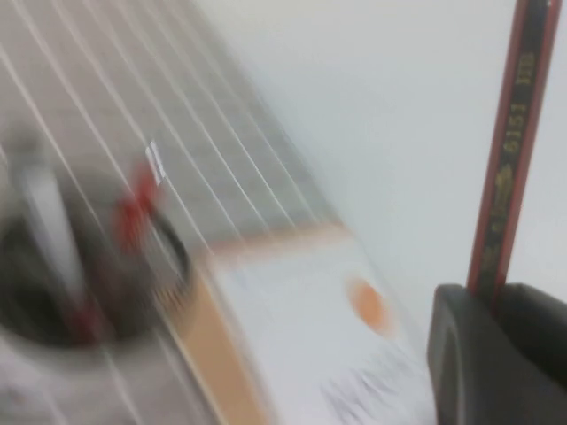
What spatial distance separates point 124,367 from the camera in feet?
0.93

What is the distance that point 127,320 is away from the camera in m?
0.30

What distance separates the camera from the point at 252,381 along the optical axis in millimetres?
322

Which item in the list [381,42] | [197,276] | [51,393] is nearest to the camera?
[51,393]

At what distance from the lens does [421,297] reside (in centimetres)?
47.4

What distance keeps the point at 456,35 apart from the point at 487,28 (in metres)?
0.02

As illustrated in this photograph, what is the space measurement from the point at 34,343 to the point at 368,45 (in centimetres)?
34.9

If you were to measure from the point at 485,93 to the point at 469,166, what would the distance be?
0.06m

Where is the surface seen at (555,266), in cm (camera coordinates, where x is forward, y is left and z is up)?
(40.9, -21.1, -3.6)

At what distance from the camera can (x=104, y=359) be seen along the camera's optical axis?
27.8 centimetres

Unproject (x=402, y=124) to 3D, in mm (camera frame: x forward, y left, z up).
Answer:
(455, -107, 80)

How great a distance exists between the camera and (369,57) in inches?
18.15

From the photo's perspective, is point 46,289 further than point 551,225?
No

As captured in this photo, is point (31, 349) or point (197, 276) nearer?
point (31, 349)

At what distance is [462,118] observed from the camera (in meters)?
0.43

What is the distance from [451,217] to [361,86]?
0.14 meters

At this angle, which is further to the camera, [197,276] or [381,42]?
[381,42]

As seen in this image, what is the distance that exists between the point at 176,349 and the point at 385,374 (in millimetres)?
178

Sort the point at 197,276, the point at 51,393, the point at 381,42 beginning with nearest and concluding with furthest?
1. the point at 51,393
2. the point at 197,276
3. the point at 381,42

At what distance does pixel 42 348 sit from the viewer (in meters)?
0.26

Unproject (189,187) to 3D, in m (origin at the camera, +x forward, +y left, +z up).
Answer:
(0.387, 0.063, 0.023)

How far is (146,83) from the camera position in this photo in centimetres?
42.8

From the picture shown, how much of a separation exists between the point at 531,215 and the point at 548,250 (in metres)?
0.03
